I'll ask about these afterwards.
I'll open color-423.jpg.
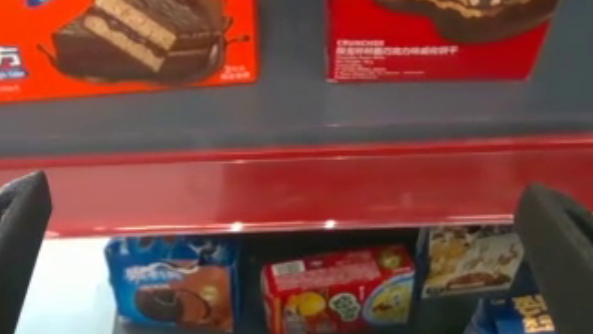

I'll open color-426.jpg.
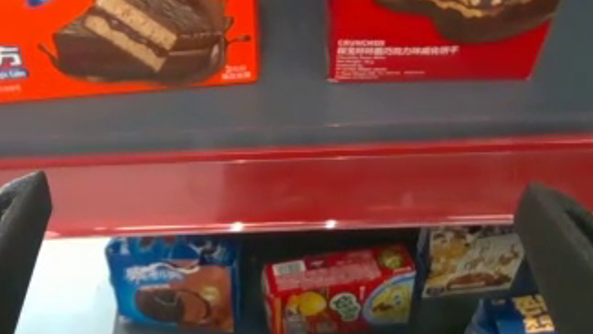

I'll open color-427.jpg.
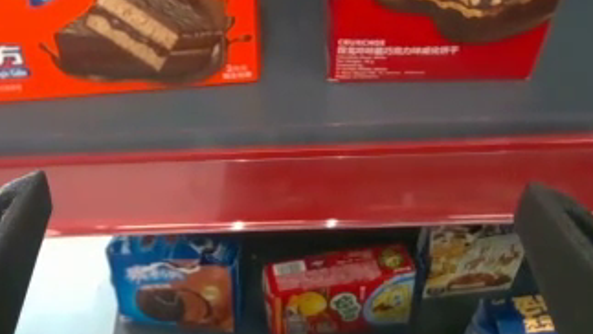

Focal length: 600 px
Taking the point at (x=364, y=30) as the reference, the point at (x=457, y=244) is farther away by 0.322 m.
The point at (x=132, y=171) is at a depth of 0.263 m.
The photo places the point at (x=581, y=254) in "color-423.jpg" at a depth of 0.106 m.
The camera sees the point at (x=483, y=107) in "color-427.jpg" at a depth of 0.283 m.
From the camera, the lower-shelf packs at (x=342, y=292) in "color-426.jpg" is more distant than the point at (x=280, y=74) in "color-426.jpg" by 0.282 m.
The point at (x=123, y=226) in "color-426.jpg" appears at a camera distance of 0.274 m.
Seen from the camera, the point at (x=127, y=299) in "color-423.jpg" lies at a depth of 0.593 m.
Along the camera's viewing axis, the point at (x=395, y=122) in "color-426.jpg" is 0.273 m out.
